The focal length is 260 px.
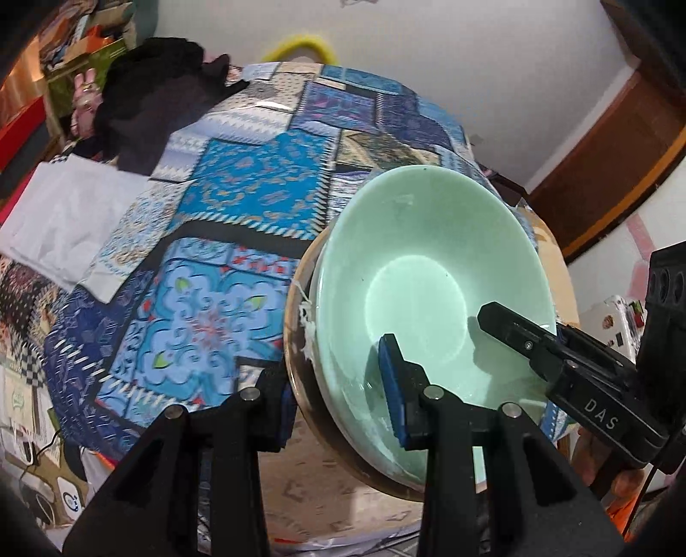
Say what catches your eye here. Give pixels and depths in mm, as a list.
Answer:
- patchwork quilt (240, 201): 293 mm

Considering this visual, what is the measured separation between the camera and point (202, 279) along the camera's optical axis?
22.6 cm

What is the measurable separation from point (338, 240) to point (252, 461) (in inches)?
3.02

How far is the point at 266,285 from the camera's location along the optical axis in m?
0.247

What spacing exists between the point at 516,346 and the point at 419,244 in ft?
0.269

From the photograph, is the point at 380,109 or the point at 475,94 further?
the point at 475,94

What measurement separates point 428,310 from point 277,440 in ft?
0.355

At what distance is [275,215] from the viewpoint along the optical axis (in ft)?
0.980

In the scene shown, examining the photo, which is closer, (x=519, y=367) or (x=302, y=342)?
(x=302, y=342)

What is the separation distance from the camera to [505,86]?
112.8 cm

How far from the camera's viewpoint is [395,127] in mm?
559

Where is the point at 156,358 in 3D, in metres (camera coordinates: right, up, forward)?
(-0.158, -0.069, 0.174)

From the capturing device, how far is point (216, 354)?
197 millimetres

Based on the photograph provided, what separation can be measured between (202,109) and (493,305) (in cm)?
63.6

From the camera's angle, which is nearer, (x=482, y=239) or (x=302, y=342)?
(x=302, y=342)

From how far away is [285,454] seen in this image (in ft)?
0.539

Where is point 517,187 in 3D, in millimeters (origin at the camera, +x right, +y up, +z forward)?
(1616, 832, 1961)

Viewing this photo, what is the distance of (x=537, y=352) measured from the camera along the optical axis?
10.5cm
